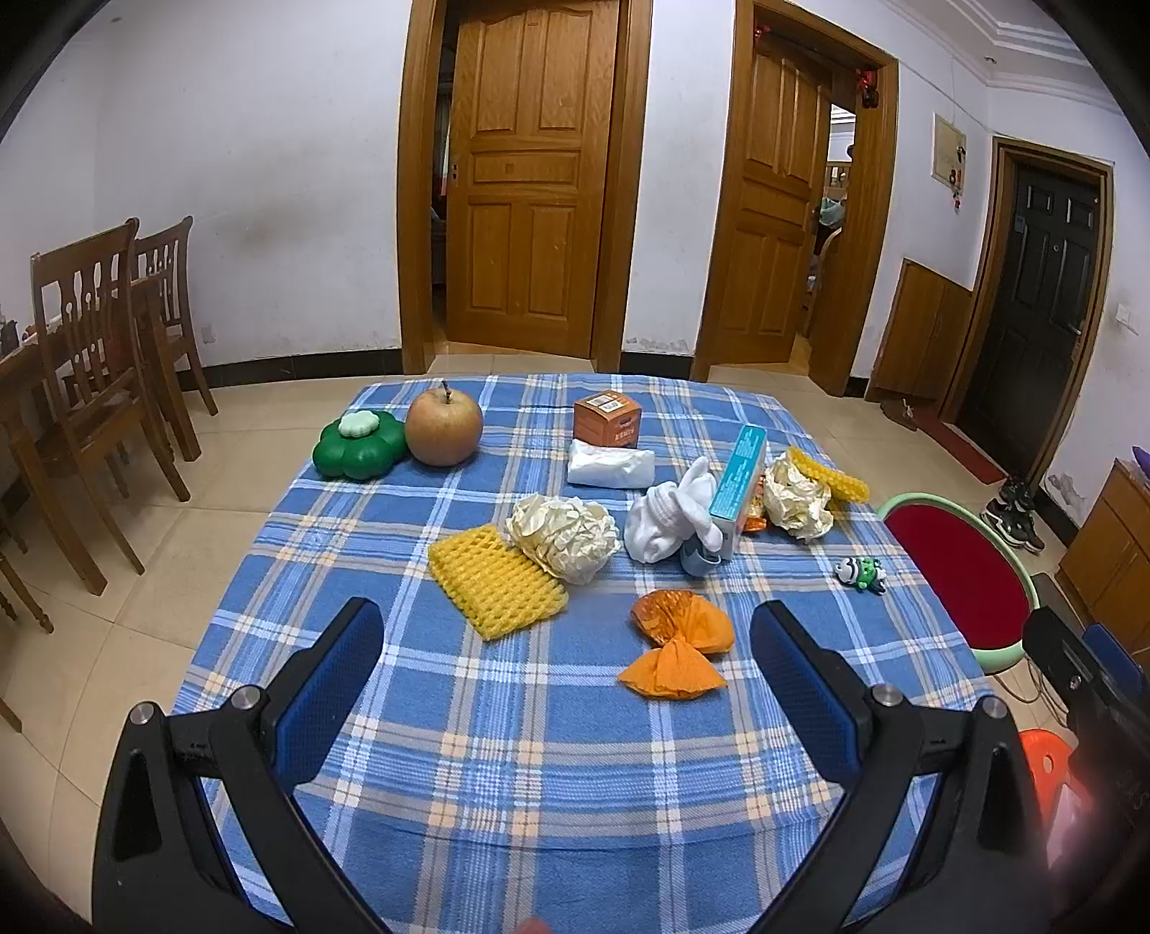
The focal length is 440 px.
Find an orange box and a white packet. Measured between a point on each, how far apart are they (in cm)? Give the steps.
Orange box: pixel (604, 417), depth ~ 36.8 cm
White packet: pixel (620, 468), depth ~ 35.6 cm
Difference in the image plane ~ 4.5 cm
Depth difference = 36.8 - 35.6 = 1.2 cm
Distance = sqrt(difference in the image plane**2 + depth difference**2) = sqrt(4.5**2 + 1.2**2) = 4.7 cm
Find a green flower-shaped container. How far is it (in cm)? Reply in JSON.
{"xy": [361, 458], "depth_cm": 34.1}
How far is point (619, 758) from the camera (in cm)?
18.2
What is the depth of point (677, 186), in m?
1.49
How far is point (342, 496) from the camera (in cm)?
32.9
